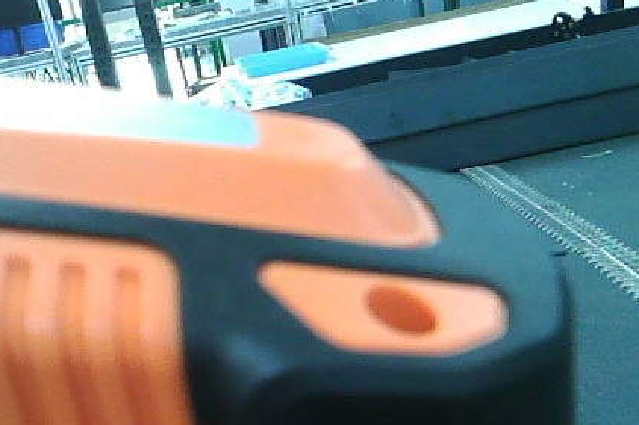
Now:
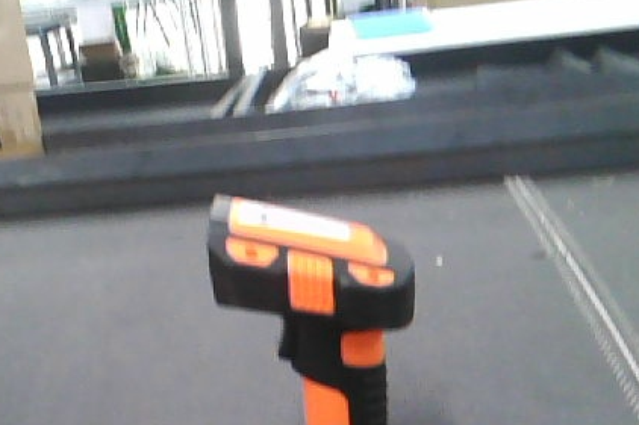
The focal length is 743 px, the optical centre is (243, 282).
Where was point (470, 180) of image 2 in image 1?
hidden
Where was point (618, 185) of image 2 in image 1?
[622, 155]
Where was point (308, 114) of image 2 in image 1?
hidden
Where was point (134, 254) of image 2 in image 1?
out of view
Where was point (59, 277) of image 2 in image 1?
out of view
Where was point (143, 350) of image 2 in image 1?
out of view
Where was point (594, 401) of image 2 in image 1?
out of view
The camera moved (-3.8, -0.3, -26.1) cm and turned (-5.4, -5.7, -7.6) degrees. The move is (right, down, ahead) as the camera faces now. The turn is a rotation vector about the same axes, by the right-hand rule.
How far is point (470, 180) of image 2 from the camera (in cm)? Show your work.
Match in image 1: hidden, so can't triangulate
Depth by eye ≈ 86.4 cm
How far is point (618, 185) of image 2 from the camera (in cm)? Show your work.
Match in image 1: (622, 155)
Lens distortion: small
With the camera's turn undone = (622, 155) rotated by (5.4, 5.7, 7.6) degrees = (748, 133)
Parallax in x = 748 - 618 = 130 px
Pixels from centre = 748 - 243 = 505 px
Depth = (focal length · move right - pixels from centre · move ahead) / parallax = (743 · (-3.8) - 505 · (-26.1)) / 130 = (-2823.4 - (-13180.5)) / 130 = 10357.1 / 130 = 79.7 cm
